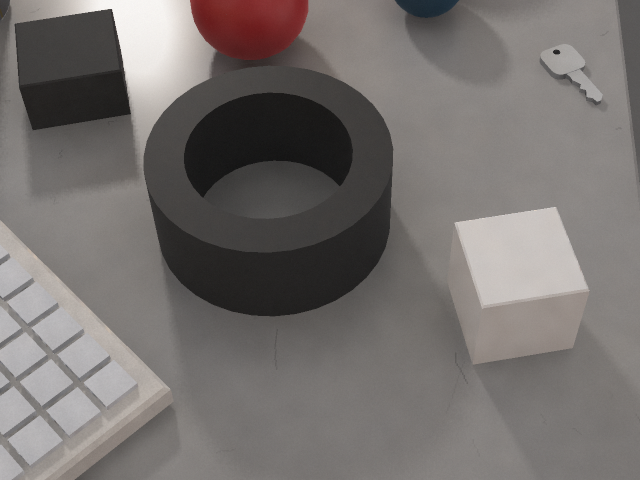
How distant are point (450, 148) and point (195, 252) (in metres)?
0.154

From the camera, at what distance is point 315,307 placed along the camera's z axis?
1.673 ft

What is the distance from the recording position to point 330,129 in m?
0.531

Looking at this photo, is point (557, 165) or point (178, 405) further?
point (557, 165)

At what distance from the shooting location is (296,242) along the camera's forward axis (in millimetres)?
474

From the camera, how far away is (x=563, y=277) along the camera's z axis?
46.4cm

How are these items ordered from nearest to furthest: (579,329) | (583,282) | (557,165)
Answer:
(583,282), (579,329), (557,165)

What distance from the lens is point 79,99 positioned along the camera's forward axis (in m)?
0.572

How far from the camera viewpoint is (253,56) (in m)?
0.591

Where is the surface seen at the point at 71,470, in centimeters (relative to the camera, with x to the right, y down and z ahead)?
(-10.0, 9.3, 45.4)

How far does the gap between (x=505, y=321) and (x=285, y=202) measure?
136 millimetres

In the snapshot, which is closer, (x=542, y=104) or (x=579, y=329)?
(x=579, y=329)

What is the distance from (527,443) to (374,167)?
0.446 feet

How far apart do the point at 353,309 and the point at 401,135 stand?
11.0 centimetres

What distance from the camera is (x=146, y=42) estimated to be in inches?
24.47

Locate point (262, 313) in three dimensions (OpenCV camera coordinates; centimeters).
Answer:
(-2.6, 3.3, 50.8)

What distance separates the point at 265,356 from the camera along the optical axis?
1.628 ft

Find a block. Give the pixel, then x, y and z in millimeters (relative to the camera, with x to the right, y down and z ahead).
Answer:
(71,69), at (-124, -85, 563)
